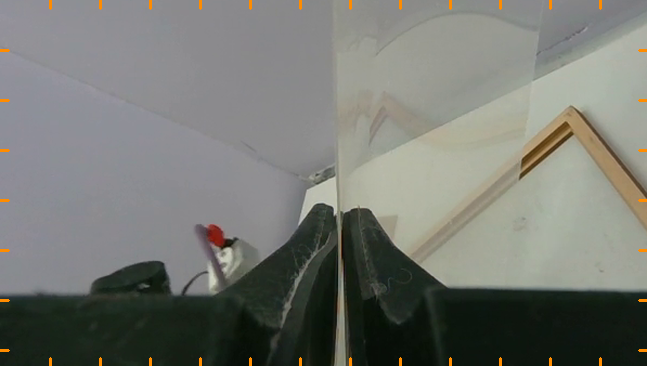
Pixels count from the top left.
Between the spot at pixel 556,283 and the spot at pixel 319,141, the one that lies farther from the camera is the spot at pixel 319,141.
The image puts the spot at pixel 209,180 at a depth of 104 cm.
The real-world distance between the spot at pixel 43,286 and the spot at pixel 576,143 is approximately 86 cm.
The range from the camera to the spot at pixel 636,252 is 42 cm.
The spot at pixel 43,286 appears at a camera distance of 83 cm.
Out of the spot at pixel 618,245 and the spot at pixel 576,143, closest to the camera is the spot at pixel 618,245.
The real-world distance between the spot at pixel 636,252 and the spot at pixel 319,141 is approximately 66 cm.
